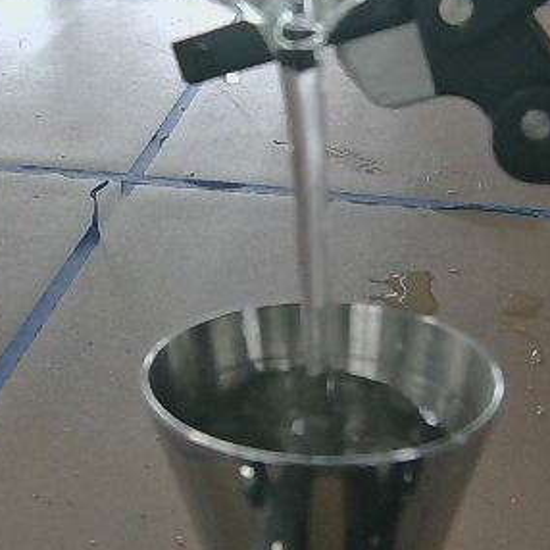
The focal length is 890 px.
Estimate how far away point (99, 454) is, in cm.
37.7
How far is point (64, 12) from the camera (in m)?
0.88
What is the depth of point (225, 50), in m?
0.15
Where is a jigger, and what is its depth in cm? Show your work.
Pixel: (322, 543)
Edge pixels: (179, 483), (466, 483)
Size in pixels = 466 - 179 = 287 px
Actual size: about 5.5 cm
Distance from the camera = focal length * actual size / size in pixels = 890 * 5.5 / 287 = 17.1 cm
